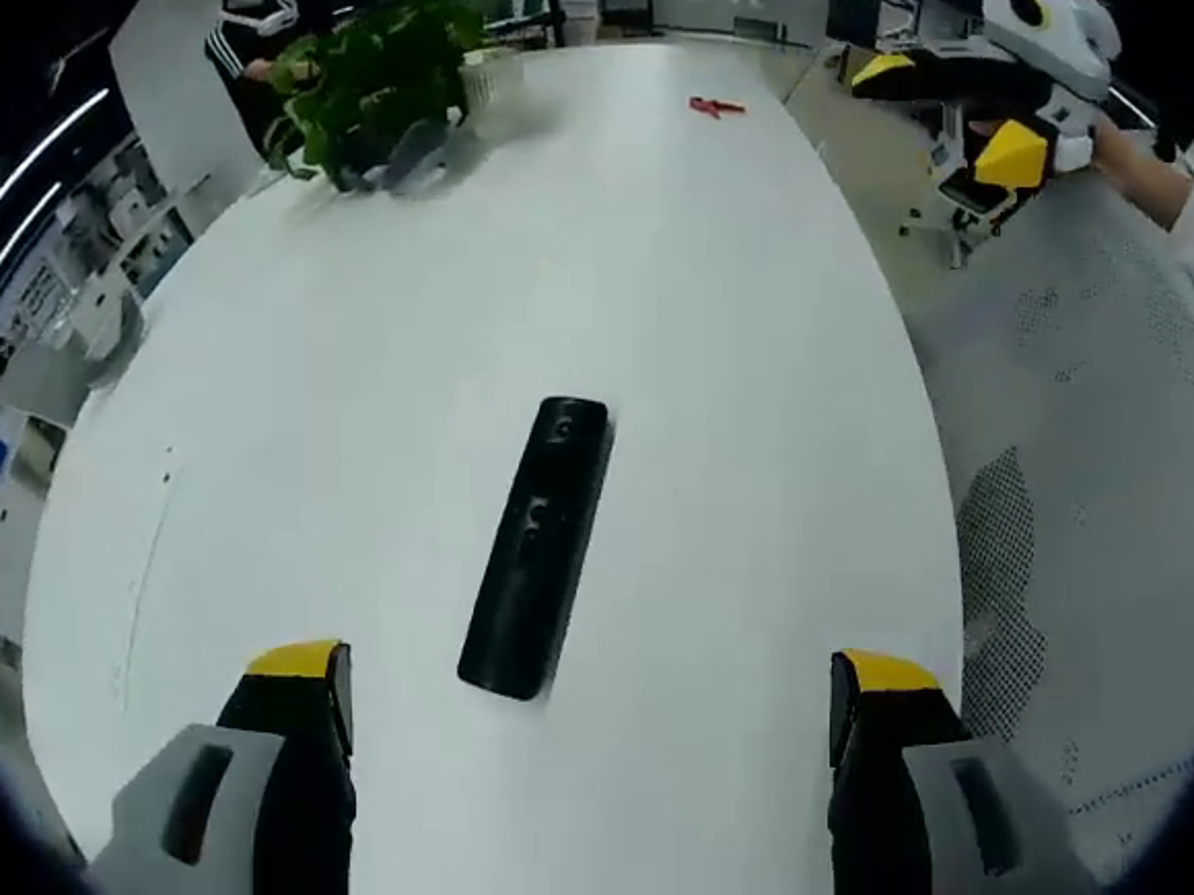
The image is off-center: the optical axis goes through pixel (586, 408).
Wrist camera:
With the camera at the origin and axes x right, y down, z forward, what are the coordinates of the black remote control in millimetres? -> (-25, 50, 191)
